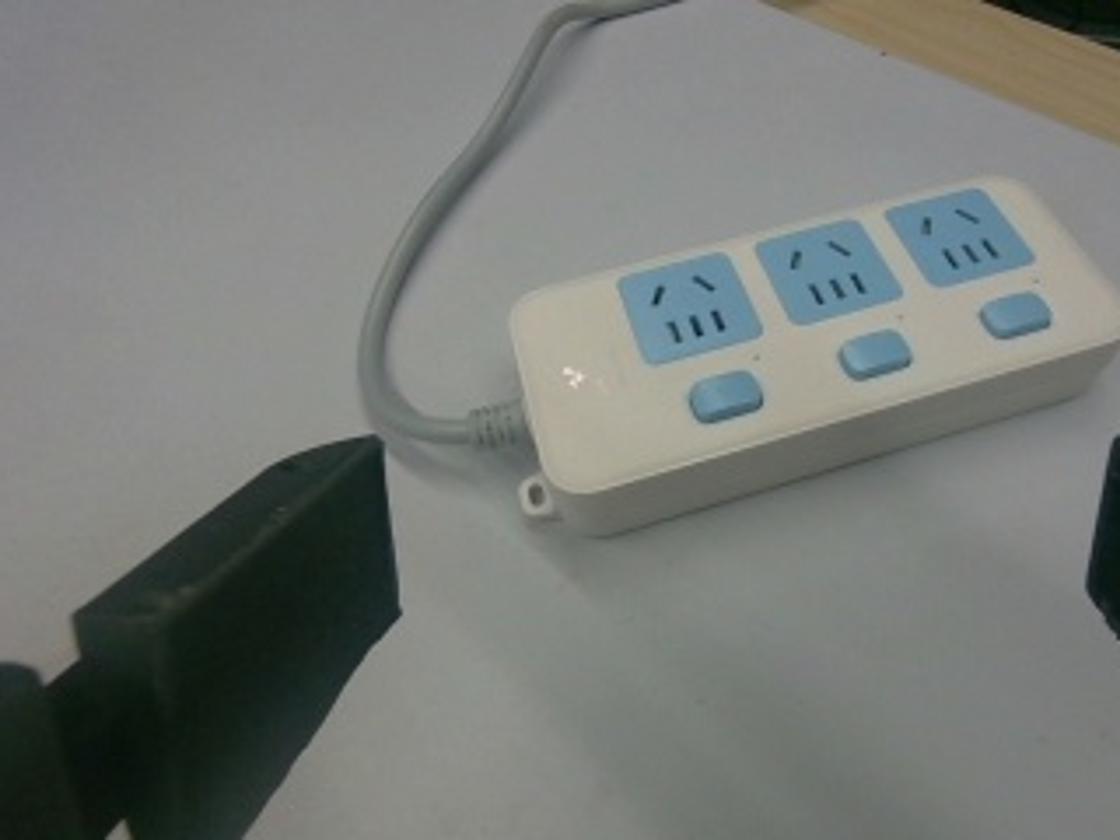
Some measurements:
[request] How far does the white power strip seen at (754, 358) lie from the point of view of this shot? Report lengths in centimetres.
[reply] 20.4 cm, roughly.
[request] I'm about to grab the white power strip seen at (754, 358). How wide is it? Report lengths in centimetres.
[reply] The white power strip seen at (754, 358): about 7.2 cm.
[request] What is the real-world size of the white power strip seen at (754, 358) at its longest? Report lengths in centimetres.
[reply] Probably 16.4 cm.
